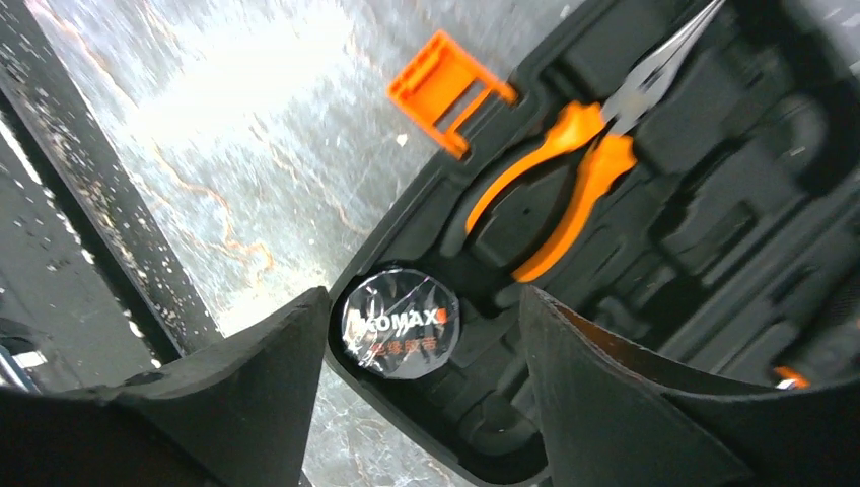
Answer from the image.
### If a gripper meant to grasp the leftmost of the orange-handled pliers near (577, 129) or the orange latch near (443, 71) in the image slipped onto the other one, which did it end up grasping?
The orange-handled pliers.

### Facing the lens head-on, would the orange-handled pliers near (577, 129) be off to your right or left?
Left.

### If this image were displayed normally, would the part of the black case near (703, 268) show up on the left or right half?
Right.

